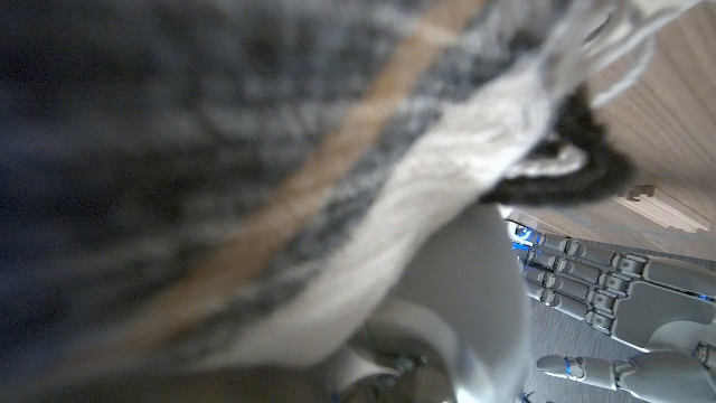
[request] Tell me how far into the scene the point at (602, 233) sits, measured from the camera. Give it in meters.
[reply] 0.512 m
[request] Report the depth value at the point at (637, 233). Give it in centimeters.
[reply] 43.4 cm
